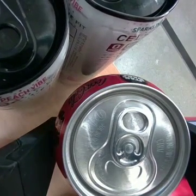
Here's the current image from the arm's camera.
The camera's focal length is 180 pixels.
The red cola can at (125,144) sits 3.5 cm from the gripper's fingertips.
